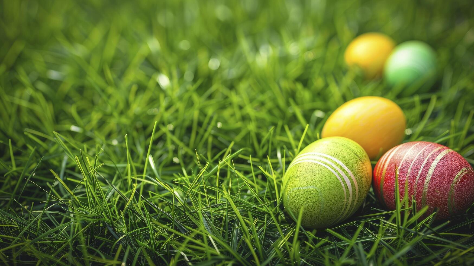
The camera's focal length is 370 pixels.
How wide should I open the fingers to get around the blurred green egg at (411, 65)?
I'd estimate 4.6 centimetres.

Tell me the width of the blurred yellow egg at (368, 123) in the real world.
About 4.0 centimetres across.

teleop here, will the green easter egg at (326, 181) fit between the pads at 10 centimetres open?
yes

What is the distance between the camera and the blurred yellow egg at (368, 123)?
Maybe 24.0 centimetres.

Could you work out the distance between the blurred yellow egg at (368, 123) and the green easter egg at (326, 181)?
Straight line: 6.0 centimetres.

